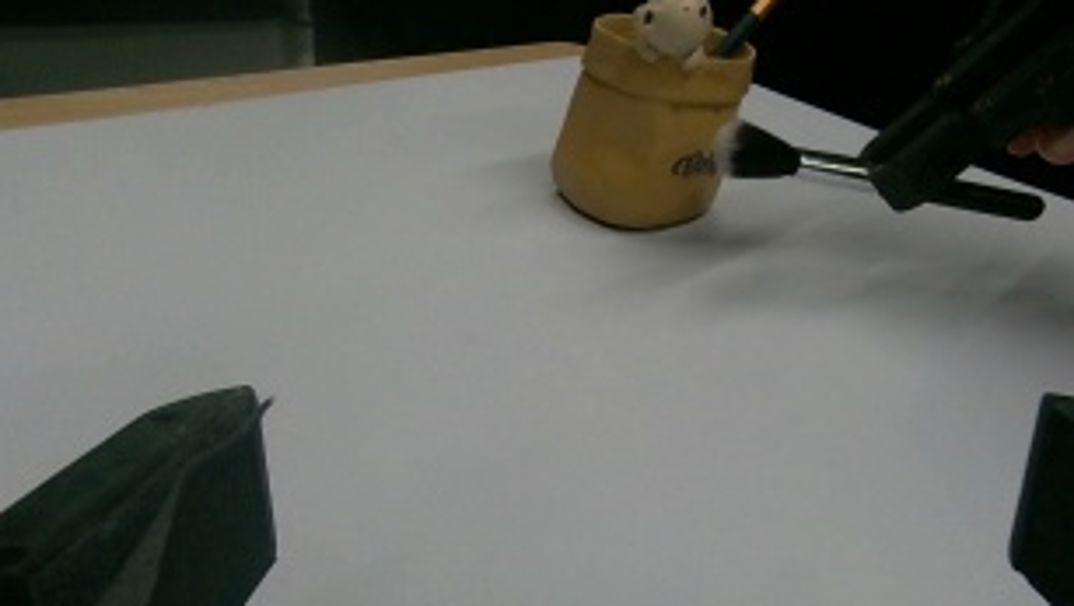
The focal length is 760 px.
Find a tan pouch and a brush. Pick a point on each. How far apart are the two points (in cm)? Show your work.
Tan pouch: at (638, 176), depth ≈ 33.2 cm
Brush: at (757, 155), depth ≈ 31.0 cm
Difference in the image plane ≈ 4.7 cm
Depth difference = 33.2 − 31.0 = 2.2 cm
Straight-line distance = √(difference in the image plane² + depth difference²) = √(4.7² + 2.2²) = 5.2 cm
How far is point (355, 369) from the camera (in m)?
0.24
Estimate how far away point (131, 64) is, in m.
1.52
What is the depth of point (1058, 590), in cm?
8.6
